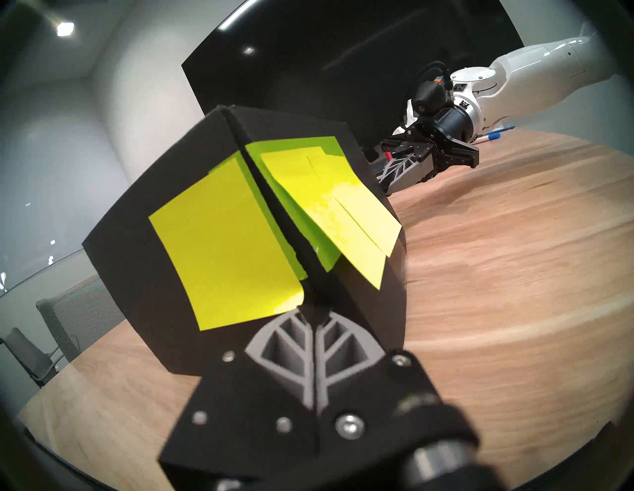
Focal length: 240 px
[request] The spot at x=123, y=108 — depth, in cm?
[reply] Maybe 184.9cm.
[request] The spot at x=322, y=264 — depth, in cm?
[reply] Maybe 11.3cm.
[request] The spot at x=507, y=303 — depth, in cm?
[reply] Maybe 13.1cm.
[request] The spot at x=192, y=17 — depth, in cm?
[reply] Maybe 127.7cm.
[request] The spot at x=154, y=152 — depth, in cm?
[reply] Maybe 188.7cm.
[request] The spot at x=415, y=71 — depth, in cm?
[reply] Maybe 93.4cm.
